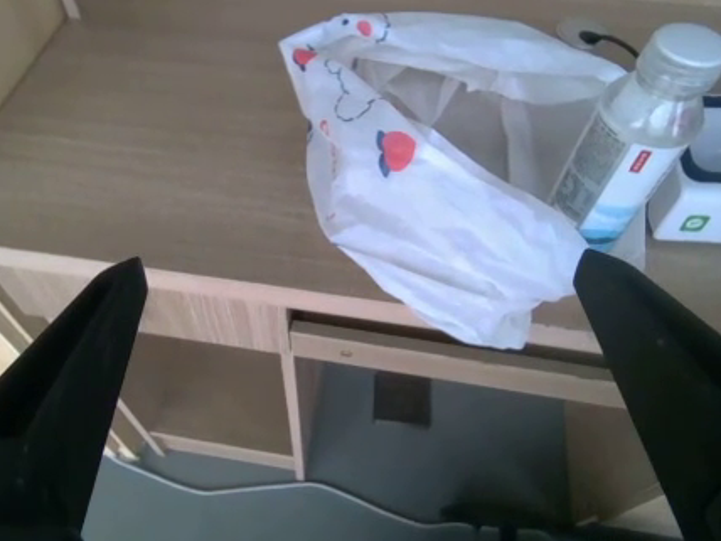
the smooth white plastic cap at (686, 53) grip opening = 39 millimeters
